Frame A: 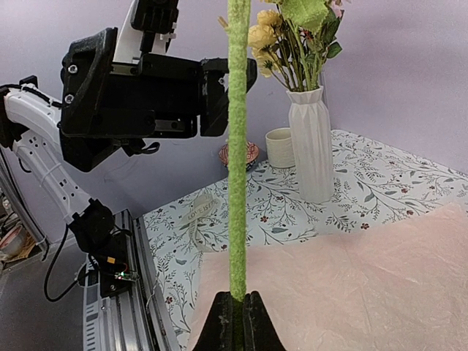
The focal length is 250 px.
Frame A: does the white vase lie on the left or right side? right
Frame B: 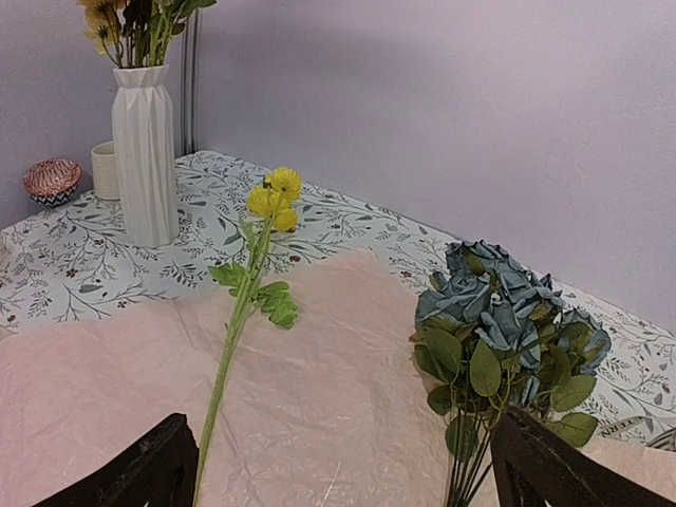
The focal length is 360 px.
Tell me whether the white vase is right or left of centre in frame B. left
